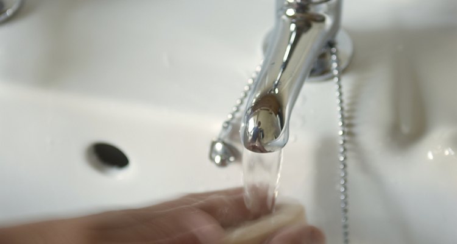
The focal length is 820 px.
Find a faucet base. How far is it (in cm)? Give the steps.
Position in the image: (325, 57)
Edge pixels: (264, 53), (352, 54)
Size in pixels = √((352 − 264)² + (54 − 53)²) = 88 px
Real size ≈ 5.1 cm
Distance from the camera = focal length × real size / size in pixels = 820 × 5.1 / 88 = 47.5 cm
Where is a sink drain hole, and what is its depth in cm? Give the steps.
Position in the image: (109, 155)
Edge pixels: (91, 146), (128, 164)
Size in pixels = √((128 − 91)² + (164 − 146)²) = 41 px
Real size ≈ 2.6 cm
Distance from the camera = focal length × real size / size in pixels = 820 × 2.6 / 41 = 52.0 cm
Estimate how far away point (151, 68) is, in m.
0.51
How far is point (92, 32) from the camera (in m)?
0.53
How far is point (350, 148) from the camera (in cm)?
46.3
